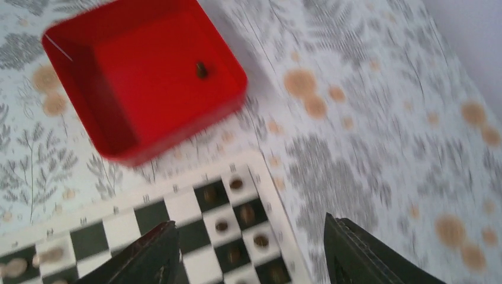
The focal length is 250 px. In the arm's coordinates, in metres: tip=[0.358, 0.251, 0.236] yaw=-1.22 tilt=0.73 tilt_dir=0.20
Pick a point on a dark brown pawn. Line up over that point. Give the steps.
Dark brown pawn: at (246, 210)
Where the gripper would land: (235, 222)
Gap right in the picture ≈ 0.013 m
Gap up in the picture ≈ 0.015 m
Picture right, in the arm's axes = (cos(yaw), sin(yaw)) = (cos(-1.22), sin(-1.22)) = (0.344, -0.939)
Picture up, in the arm's axes = (-sin(yaw), cos(yaw)) = (0.939, 0.344)
Move = gap right × picture right + gap up × picture up = 0.013 × (0.344, -0.939) + 0.015 × (0.939, 0.344) = (0.019, -0.007) m
Goal = tip + move = (0.358, 0.251) + (0.019, -0.007) = (0.377, 0.244) m
Length of the move = √(0.019² + (-0.007)²) = 0.02025 m
Already lined up (within 0.02 m)? 0.02025 ≥ 0.02, so no
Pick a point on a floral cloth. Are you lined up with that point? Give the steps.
Floral cloth: at (370, 123)
Where the gripper would land: (235, 222)
Gap right in the picture ≈ 0.187 m
Gap up in the picture ≈ 0.134 m
Picture right, in the arm's axes = (cos(yaw), sin(yaw)) = (cos(-1.22), sin(-1.22)) = (0.344, -0.939)
Picture up, in the arm's axes = (-sin(yaw), cos(yaw)) = (0.939, 0.344)
Move = gap right × picture right + gap up × picture up = 0.187 × (0.344, -0.939) + 0.134 × (0.939, 0.344) = (0.190, -0.129) m
Goal = tip + move = (0.358, 0.251) + (0.190, -0.129) = (0.548, 0.122) m
Length of the move = √(0.190² + (-0.129)²) = 0.230 m
Lined up (within 0.02 m)? 0.230 ≥ 0.02, so no
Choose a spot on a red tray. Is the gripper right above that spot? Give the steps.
Red tray: at (128, 50)
Where the gripper would land: (235, 222)
Gap right in the picture ≈ -0.155 m
Gap up in the picture ≈ 0.229 m
Picture right, in the arm's axes = (cos(yaw), sin(yaw)) = (cos(-1.22), sin(-1.22)) = (0.344, -0.939)
Picture up, in the arm's axes = (-sin(yaw), cos(yaw)) = (0.939, 0.344)
Move = gap right × picture right + gap up × picture up = -0.155 × (0.344, -0.939) + 0.229 × (0.939, 0.344) = (0.162, 0.224) m
Goal = tip + move = (0.358, 0.251) + (0.162, 0.224) = (0.520, 0.475) m
Length of the move = √(0.162² + 0.224²) = 0.276 m
Lined up (within 0.02 m)? 0.276 ≥ 0.02, so no
